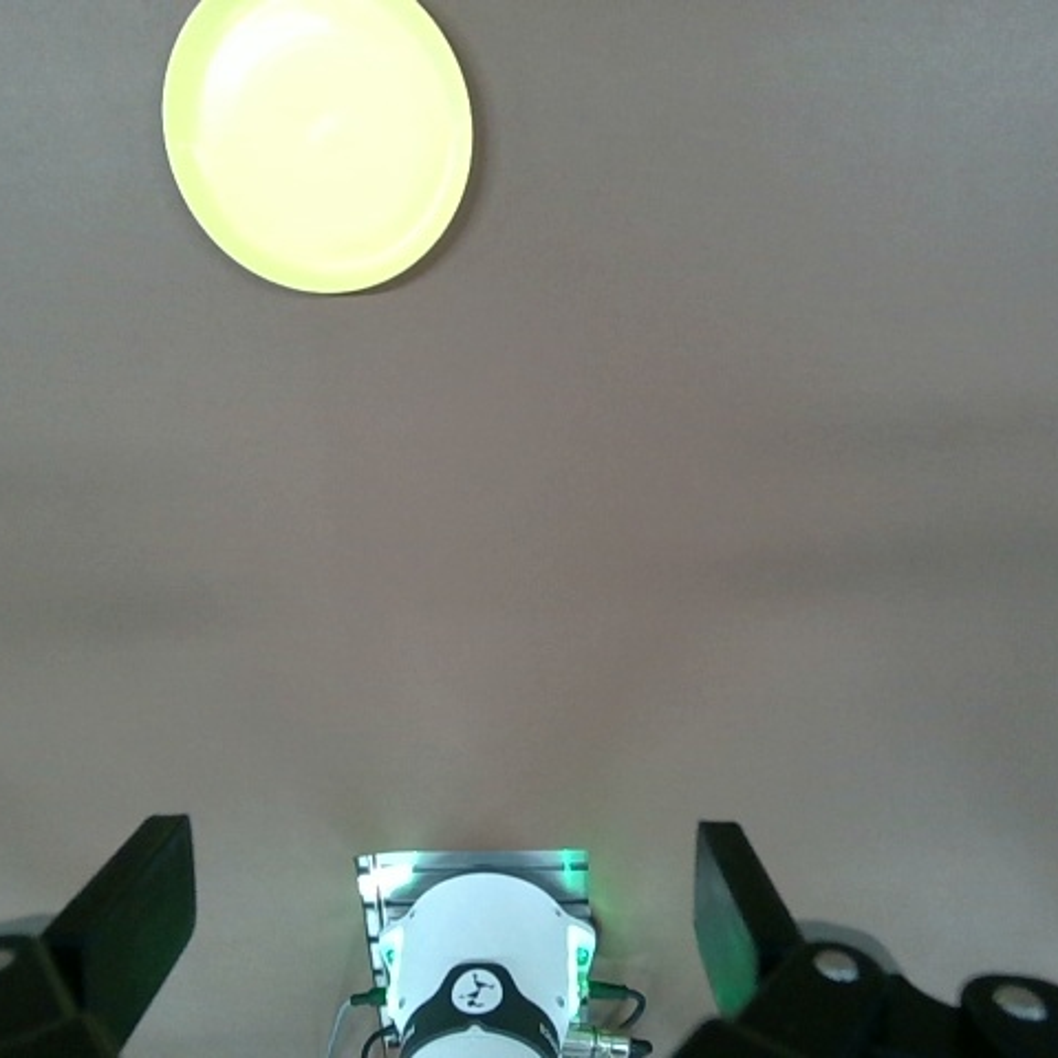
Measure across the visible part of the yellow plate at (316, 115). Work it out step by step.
True size ≈ 18.5 cm
Edges: (166, 146), (470, 146)
Size in the image = 470 - 166 = 304 px
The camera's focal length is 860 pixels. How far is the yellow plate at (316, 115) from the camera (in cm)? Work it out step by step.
Distance = focal length * true size / size in the image = 860 * 18.5 / 304 = 52.3 cm
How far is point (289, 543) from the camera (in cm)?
62.3
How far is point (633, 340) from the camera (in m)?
0.567
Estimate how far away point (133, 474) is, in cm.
60.6
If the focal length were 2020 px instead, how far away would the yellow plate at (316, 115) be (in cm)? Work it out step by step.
Distance = focal length * true size / size in the image = 2020 * 18.5 / 304 = 122.9 cm
